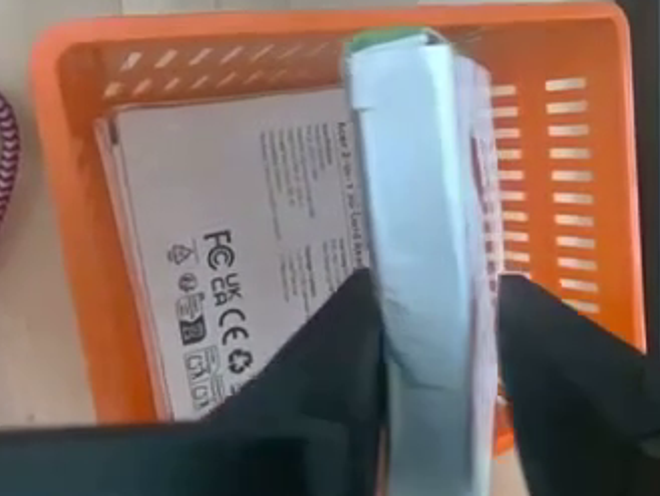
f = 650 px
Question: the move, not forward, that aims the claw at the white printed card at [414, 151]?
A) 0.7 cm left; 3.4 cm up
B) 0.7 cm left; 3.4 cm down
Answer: A) 0.7 cm left; 3.4 cm up

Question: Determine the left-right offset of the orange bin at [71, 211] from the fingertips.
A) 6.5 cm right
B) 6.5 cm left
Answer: B) 6.5 cm left

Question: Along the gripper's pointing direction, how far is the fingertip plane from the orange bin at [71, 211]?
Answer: 1.0 cm

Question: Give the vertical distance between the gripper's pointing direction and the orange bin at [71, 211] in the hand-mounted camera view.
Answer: 1.5 cm up

